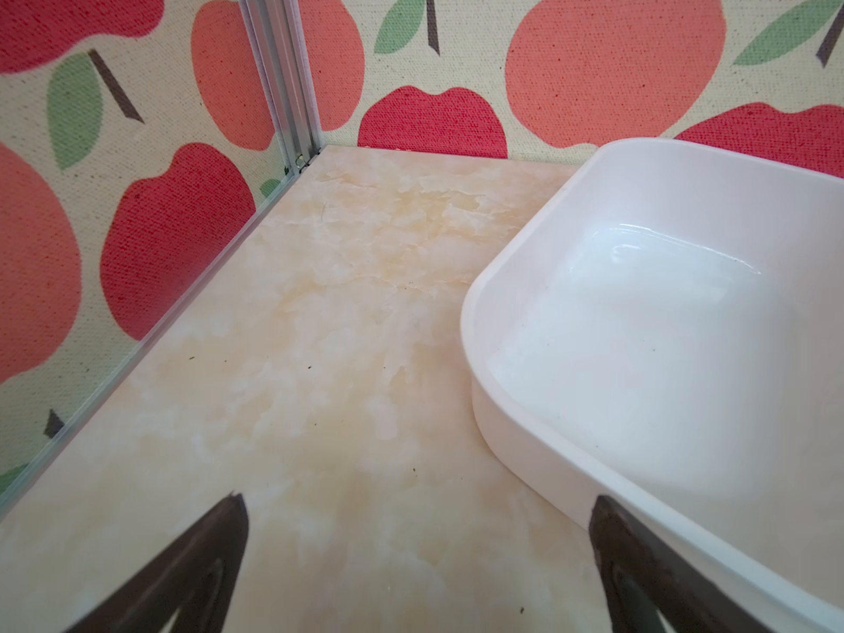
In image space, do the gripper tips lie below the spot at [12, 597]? No.
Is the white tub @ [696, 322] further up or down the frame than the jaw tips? Up.
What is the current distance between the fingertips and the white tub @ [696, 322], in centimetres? 21.8 cm.
